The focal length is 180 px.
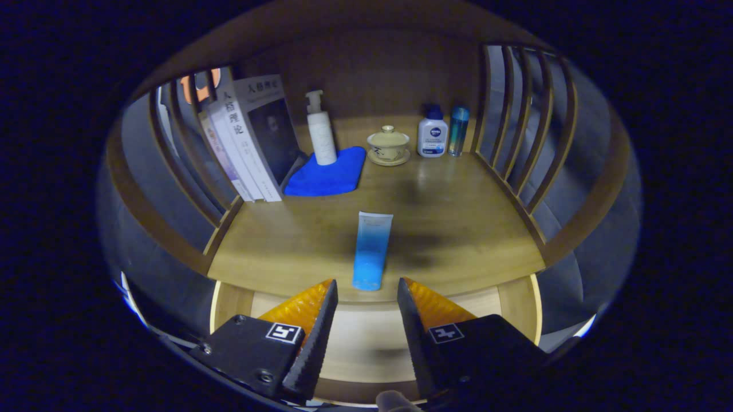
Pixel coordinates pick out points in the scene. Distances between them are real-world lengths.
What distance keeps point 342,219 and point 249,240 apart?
0.531ft

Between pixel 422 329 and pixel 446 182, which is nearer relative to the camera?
pixel 422 329

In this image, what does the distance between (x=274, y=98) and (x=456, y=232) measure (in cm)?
40.9

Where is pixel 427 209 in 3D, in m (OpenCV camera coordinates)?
(0.085, 0.002, 0.275)

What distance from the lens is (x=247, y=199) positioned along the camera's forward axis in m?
0.316

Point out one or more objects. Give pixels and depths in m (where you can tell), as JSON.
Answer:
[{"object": "white pump bottle", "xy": [322, 134], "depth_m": 0.333}, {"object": "open drawer", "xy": [515, 309]}, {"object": "slim blue bottle", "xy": [458, 130], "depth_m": 0.343}, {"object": "saucer", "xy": [393, 163], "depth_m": 0.360}, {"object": "blue cap", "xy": [434, 113], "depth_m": 0.311}, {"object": "folded blue cloth", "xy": [326, 174], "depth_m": 0.340}]

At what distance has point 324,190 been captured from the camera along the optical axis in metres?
0.313

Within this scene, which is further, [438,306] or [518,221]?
[518,221]

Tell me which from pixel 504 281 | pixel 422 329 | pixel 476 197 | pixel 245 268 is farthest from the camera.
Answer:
pixel 476 197

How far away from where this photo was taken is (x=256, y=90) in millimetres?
185

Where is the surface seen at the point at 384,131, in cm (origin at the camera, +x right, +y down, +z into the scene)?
(2.6, -17.9, 34.6)

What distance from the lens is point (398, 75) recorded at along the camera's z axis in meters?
0.266

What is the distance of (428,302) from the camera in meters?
0.100

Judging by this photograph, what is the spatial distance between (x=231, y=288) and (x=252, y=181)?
0.221 metres

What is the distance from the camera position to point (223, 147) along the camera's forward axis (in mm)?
212

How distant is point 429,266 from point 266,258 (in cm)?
21.8

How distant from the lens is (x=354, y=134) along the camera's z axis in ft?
1.265

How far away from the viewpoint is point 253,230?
0.860 ft
